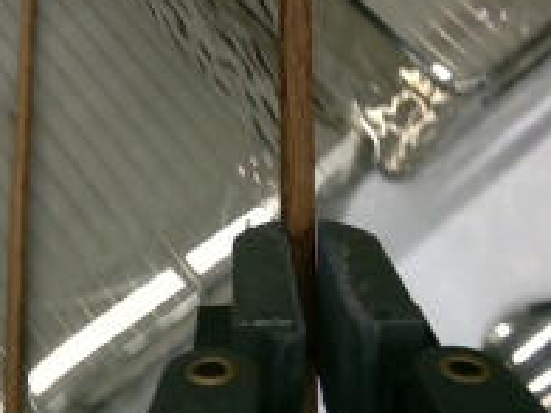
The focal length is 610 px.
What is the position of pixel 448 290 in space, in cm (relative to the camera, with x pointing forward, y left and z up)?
(24.8, -6.9, -3.4)

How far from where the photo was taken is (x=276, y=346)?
66mm

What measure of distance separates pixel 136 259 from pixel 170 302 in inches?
0.88

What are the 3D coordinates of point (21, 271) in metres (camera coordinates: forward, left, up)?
(0.237, 0.101, -0.026)

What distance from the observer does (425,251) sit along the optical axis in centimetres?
25.4

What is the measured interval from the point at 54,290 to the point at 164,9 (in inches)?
5.08

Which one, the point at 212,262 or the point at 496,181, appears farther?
the point at 496,181

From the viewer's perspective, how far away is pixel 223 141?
0.264 metres

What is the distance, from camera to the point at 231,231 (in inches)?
9.84

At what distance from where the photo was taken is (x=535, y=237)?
0.259 meters

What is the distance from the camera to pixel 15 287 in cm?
23.4

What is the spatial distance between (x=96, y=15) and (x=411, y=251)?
7.04 inches

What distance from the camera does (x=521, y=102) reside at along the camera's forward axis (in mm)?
281

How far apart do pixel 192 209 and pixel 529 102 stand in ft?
0.522

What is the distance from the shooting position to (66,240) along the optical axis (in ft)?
0.801

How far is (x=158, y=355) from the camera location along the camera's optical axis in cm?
22.9

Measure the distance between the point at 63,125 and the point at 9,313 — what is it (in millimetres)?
84

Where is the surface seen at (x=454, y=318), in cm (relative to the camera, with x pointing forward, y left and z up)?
(24.4, -7.1, -4.5)

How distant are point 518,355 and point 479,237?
50 millimetres
